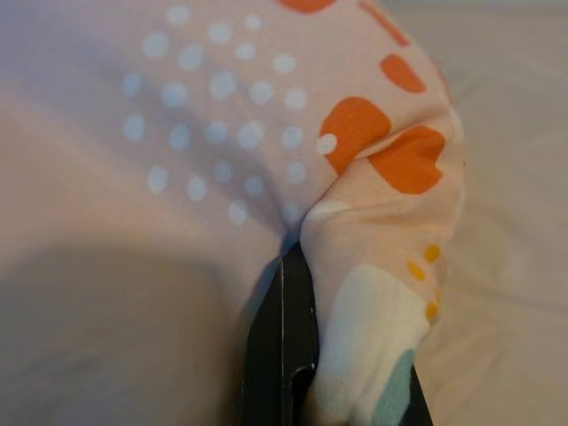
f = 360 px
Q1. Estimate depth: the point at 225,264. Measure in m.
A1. 0.095 metres.

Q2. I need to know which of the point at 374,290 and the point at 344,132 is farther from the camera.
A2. The point at 344,132.

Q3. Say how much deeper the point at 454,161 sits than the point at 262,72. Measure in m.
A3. 0.024 metres.

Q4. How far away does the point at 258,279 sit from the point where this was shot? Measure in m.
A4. 0.098 metres.

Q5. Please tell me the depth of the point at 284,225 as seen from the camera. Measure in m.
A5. 0.098 metres.

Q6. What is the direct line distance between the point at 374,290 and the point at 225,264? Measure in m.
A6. 0.042 metres.

